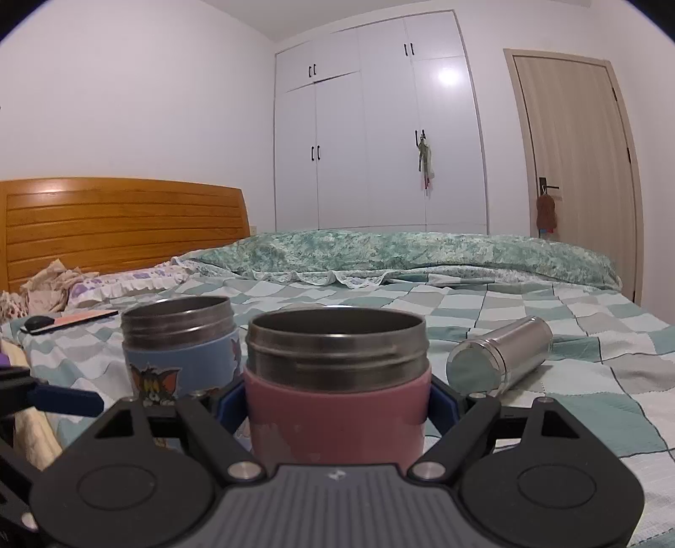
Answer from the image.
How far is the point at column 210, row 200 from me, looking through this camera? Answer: 1.91m.
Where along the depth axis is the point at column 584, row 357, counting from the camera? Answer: 0.32m.
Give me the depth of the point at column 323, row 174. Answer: 2.40m.
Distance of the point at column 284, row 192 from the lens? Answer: 2.60m.
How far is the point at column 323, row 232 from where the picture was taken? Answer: 1.38m.
